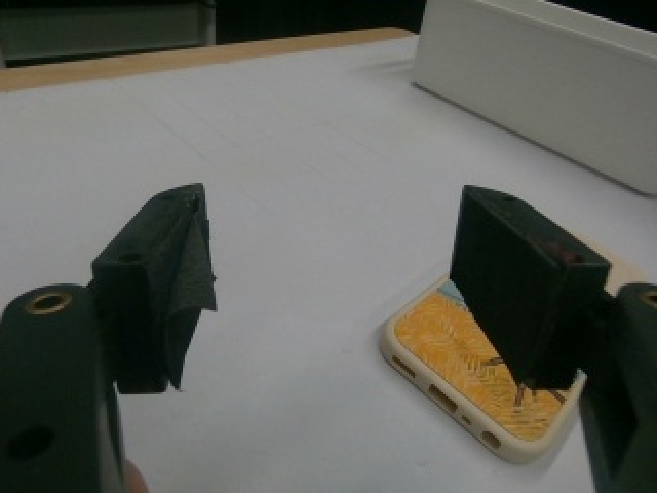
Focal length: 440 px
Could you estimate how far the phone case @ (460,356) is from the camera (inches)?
Looks like 7.7 in.
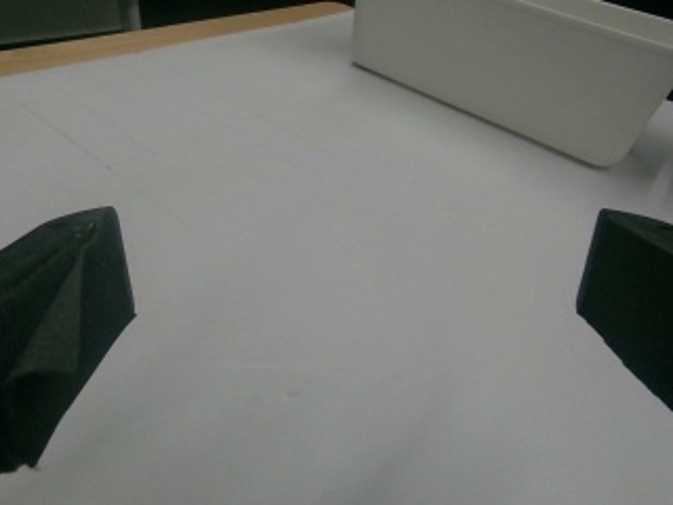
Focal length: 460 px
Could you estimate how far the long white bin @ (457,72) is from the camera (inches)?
Looks like 15.1 in.
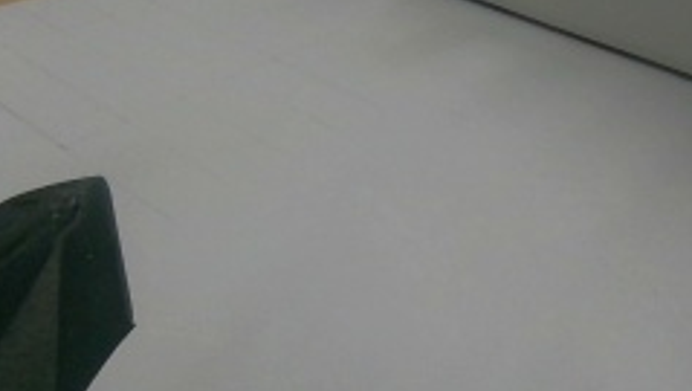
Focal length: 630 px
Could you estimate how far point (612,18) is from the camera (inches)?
Looks like 14.2 in.
